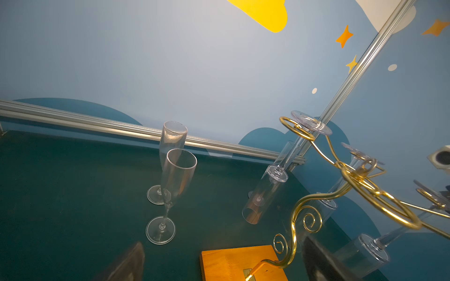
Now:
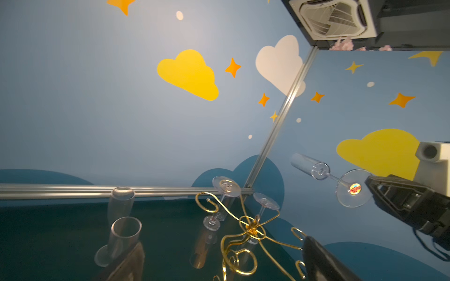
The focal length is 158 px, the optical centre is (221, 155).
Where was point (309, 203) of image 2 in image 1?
[390, 180]
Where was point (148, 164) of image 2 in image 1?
[195, 112]
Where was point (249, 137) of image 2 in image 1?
[312, 91]
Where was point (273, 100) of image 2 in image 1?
[357, 39]
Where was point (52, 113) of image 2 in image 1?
[102, 33]
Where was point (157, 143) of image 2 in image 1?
[207, 86]
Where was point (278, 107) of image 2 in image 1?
[361, 50]
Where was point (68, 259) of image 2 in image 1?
[122, 192]
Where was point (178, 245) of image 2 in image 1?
[225, 200]
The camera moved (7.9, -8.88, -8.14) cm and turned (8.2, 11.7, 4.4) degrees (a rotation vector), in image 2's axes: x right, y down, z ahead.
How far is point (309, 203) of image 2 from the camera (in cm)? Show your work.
Same point in image 1: (390, 180)
Lens distortion: small
Without the rotation = (390, 180) rotated by (-8.2, -11.7, -4.4) degrees = (337, 187)
Disparity in x = 337 - 309 = 28 px
Pixels from centre = 337 - 221 = 116 px
Depth = (focal length · move right - pixels from centre · move ahead) / disparity = (158 · 7.9 - 116 · (-8.14)) / 28 = (1248.2 - (-944.24)) / 28 = 2192.44 / 28 = 78.3 cm
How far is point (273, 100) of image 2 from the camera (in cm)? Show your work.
Same point in image 1: (357, 39)
Lens distortion: small, but non-square pixels can throw off triangulation
Estimated depth ≈ 86.5 cm
